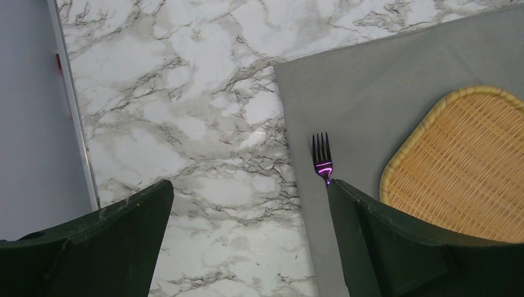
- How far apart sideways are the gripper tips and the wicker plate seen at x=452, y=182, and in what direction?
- Right: 24.2 centimeters.
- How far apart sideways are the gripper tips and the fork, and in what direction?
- Right: 8.4 centimeters.
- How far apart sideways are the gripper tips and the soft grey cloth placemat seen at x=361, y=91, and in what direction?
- Right: 13.2 centimeters.
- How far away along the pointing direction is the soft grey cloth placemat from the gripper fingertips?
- 19.3 centimeters.
